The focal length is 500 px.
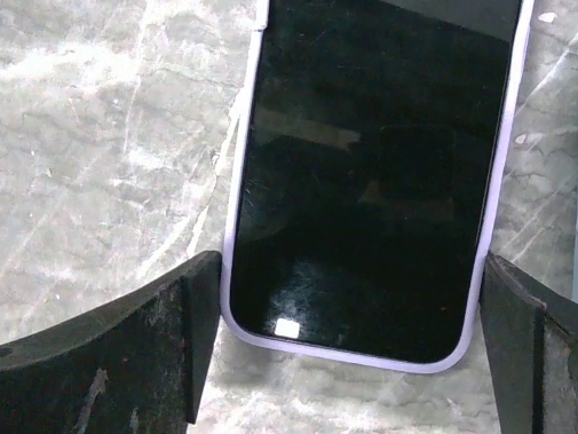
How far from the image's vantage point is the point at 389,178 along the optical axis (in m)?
0.14

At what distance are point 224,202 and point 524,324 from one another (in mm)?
96

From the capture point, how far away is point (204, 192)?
160 millimetres

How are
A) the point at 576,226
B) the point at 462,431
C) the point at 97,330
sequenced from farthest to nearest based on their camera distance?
the point at 462,431 → the point at 576,226 → the point at 97,330

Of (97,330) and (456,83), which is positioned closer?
(97,330)

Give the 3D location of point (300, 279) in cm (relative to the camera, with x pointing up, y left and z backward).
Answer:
(-1.9, -0.4, -15.0)

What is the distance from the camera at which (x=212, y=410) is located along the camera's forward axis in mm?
166

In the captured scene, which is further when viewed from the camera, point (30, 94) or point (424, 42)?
point (30, 94)

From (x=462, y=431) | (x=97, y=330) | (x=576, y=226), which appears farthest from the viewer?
(x=462, y=431)

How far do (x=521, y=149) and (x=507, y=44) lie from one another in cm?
3.1

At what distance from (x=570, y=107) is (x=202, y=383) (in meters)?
0.13

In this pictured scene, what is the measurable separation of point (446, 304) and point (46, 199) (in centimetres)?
12.9

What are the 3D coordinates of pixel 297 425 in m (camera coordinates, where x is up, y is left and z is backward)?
(-0.066, -0.003, -0.161)

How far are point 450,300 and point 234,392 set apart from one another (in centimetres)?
7.5

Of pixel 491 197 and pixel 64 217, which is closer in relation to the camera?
pixel 491 197

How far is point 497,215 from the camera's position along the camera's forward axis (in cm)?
14.3

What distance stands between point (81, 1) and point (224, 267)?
9.3cm

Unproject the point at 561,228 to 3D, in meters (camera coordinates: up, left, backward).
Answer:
(-0.004, -0.082, -0.140)

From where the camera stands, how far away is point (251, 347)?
16.2 centimetres

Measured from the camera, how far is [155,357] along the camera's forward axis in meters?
0.11

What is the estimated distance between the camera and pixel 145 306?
4.19 inches

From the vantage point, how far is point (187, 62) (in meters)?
0.16

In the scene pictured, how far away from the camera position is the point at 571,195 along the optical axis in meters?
0.14
